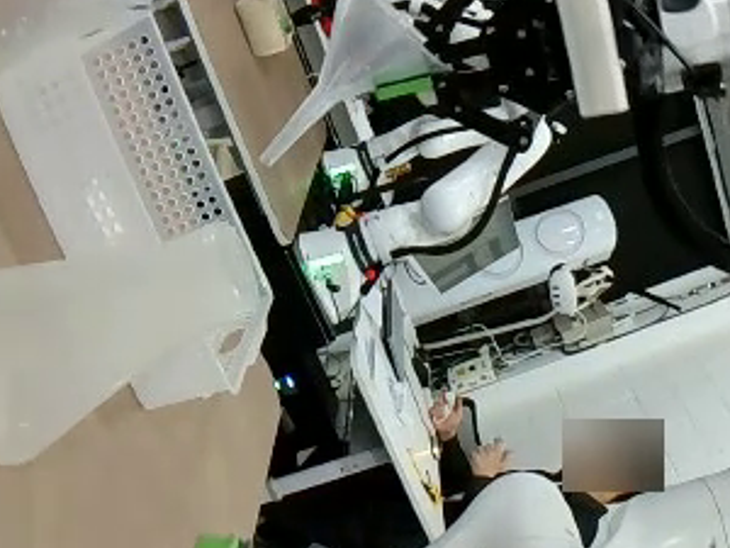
lens-to-flask at column 69, row 351 distance: 419 millimetres
point column 629, row 220 depth (from camera): 4700 millimetres
deeper object, point column 334, row 293 vs point column 215, row 478: point column 334, row 293
point column 495, row 527 z-depth: 860 millimetres
point-to-point distance point column 629, row 220–the flask at column 69, row 351: 4579 millimetres
point column 164, row 322 depth estimate: 414 millimetres
